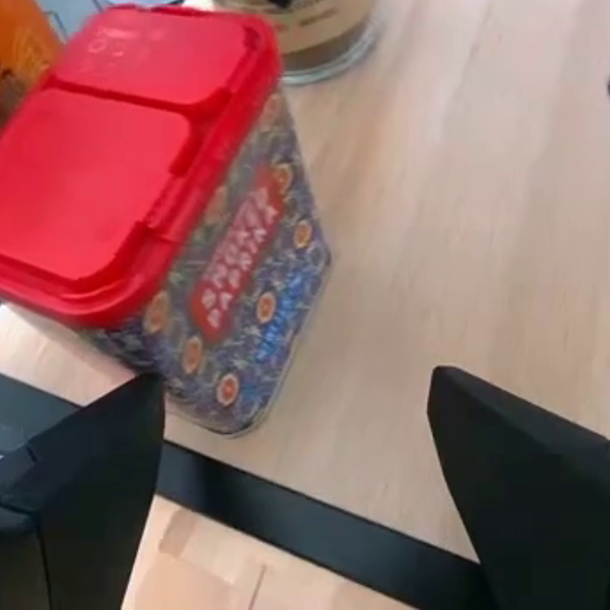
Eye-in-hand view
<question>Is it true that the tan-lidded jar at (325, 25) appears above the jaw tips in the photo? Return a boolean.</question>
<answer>True.</answer>
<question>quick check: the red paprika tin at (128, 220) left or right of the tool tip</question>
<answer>Left.</answer>
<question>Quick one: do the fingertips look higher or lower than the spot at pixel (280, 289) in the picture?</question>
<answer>Lower.</answer>
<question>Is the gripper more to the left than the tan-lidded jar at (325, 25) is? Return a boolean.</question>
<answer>True</answer>
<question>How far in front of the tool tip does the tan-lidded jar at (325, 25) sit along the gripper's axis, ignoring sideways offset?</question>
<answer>103 mm.</answer>
